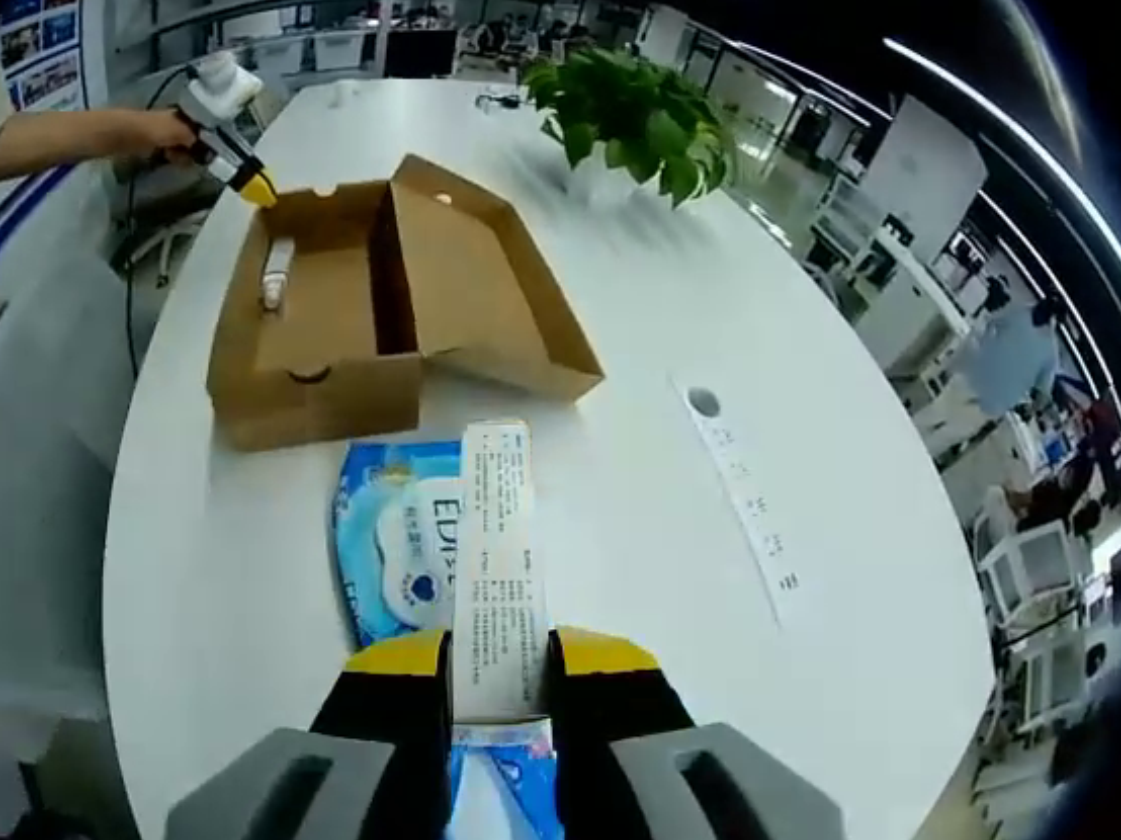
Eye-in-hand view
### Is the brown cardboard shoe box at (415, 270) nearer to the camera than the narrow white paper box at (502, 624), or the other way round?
The narrow white paper box is nearer the lens.

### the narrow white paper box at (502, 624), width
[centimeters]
roughly 2.4 centimeters

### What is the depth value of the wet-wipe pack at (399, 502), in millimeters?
Roughly 264 millimeters from the viewpoint.

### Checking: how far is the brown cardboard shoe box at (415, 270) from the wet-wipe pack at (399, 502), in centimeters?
Approximately 19.3 centimeters.

